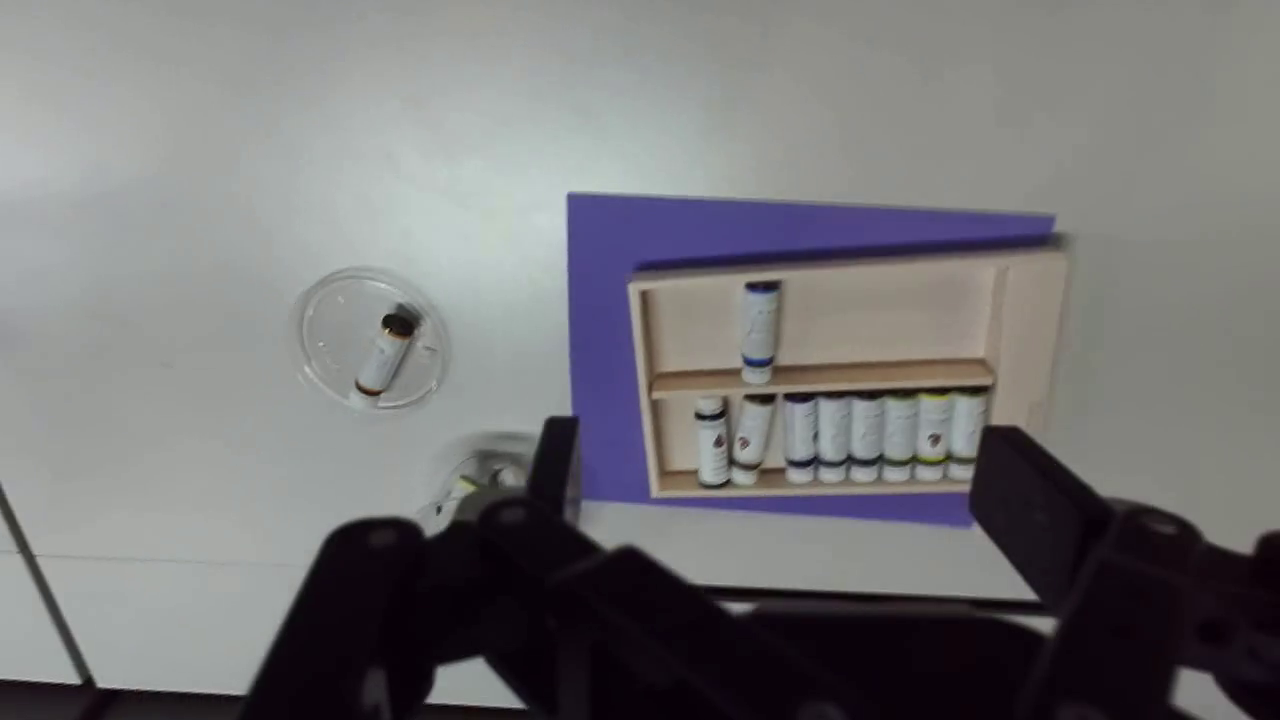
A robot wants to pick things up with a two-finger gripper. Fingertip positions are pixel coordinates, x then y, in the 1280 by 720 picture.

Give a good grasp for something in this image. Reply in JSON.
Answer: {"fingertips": [[362, 342], [415, 368]]}

